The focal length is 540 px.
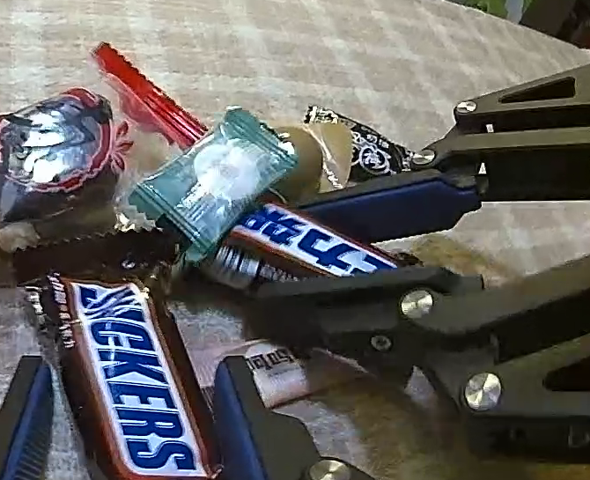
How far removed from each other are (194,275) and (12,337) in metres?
0.053

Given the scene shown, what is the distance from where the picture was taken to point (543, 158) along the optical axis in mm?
139

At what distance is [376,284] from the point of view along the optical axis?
12.5 centimetres

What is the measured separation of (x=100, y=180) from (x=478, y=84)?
0.248m

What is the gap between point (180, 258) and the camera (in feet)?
0.449

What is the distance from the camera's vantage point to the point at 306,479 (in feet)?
0.266

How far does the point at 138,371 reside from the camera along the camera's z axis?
11.0cm

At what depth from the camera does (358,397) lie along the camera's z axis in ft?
0.484

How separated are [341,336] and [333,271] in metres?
0.021

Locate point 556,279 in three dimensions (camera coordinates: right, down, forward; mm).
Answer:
(55, 8, 103)

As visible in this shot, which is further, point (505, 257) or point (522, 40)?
point (522, 40)

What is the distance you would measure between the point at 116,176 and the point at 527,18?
95.8 cm

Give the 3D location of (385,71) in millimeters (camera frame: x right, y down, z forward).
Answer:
(49, -82, 262)

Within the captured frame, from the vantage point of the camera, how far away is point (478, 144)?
149 millimetres

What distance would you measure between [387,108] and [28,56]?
15.6 centimetres

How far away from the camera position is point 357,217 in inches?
6.24

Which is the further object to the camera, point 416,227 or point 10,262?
point 416,227

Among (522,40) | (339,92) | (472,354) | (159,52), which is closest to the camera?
(472,354)

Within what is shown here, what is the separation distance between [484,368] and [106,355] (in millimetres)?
78

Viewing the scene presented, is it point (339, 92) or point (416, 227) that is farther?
point (339, 92)

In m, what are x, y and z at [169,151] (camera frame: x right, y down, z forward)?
(-0.035, -0.025, 0.148)

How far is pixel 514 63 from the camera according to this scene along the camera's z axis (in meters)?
0.350

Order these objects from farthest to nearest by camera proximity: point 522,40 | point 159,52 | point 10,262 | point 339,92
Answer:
point 522,40, point 339,92, point 159,52, point 10,262
